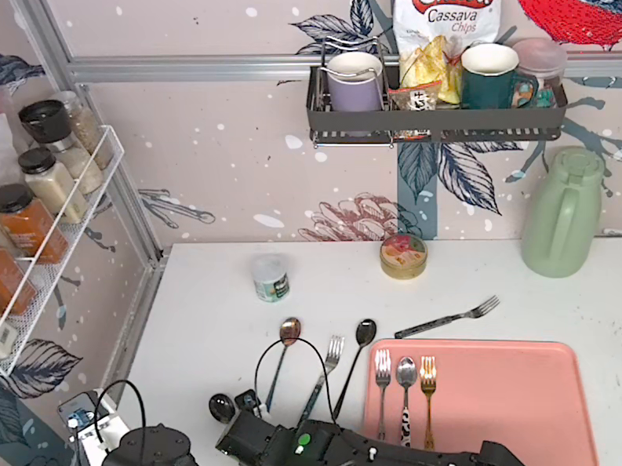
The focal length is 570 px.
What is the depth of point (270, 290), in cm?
111.4
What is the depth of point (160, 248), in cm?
126.8
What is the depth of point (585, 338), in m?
1.085
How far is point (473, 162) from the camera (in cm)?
116.6
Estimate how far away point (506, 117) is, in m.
0.871
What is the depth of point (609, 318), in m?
1.118
